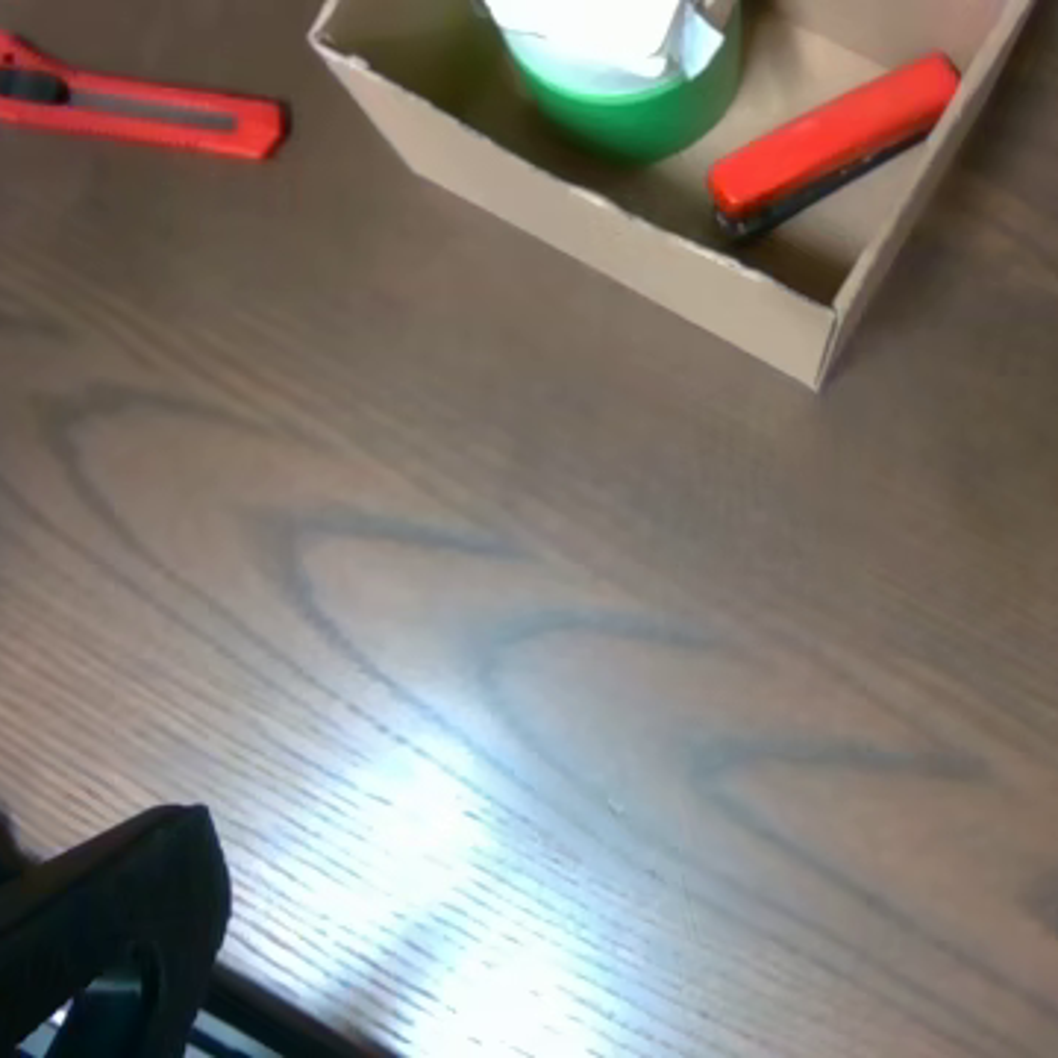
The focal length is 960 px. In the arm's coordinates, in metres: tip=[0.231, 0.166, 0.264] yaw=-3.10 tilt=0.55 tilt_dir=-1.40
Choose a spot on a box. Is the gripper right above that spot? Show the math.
Box: pixel (774, 292)
Where the gripper would land: (729, 697)
Offset right in the image ≈ 0.015 m
Offset up in the image ≈ 0.122 m
Image right, in the arm's axes = (cos(yaw), sin(yaw)) = (cos(-3.10), sin(-3.10)) = (-0.999, -0.042)
Image up, in the arm's axes = (-sin(yaw), cos(yaw)) = (0.042, -0.999)
Move = offset right · image right + offset up · image up = 0.015 · (-0.999, -0.042) + 0.122 · (0.042, -0.999) = (-0.010, -0.123) m
Target = tip + move = (0.231, 0.166) + (-0.010, -0.123) = (0.221, 0.043) m
Length of the move = √((-0.010)² + (-0.123)²) = 0.123 m
Lined up (within 0.02 m)? 0.123 ≥ 0.02, so no
